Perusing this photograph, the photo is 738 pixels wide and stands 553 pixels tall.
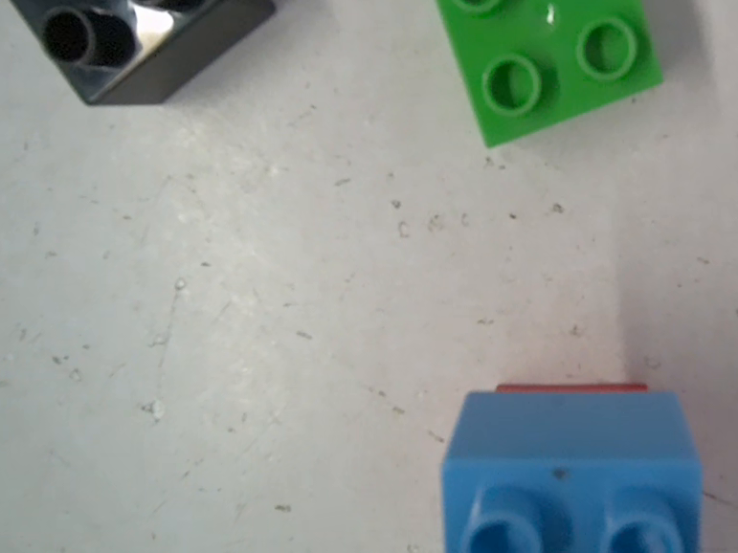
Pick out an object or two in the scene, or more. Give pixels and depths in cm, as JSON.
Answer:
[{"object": "light blue studded plastic brick", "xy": [570, 460], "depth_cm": 8.1}]

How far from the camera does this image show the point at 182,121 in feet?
0.47

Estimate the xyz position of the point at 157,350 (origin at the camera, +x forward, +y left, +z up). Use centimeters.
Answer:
(15.7, 4.2, -1.4)

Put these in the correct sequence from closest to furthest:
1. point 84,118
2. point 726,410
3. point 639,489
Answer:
point 639,489, point 726,410, point 84,118

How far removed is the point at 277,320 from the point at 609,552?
0.09 metres

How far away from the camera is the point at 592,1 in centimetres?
9.7

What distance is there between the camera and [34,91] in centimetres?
15.1

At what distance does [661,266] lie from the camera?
0.396 ft

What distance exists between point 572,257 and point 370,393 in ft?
0.17

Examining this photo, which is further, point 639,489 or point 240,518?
point 240,518

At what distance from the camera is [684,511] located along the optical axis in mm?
77

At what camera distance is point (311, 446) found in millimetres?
153

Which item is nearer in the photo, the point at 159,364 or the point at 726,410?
the point at 726,410

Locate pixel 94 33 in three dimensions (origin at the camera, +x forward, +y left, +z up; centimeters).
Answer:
(11.9, 4.2, 3.7)

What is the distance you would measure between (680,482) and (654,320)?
0.05 metres

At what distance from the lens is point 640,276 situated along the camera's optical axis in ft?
0.40

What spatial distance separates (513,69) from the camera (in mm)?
103

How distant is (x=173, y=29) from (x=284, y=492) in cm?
9.3
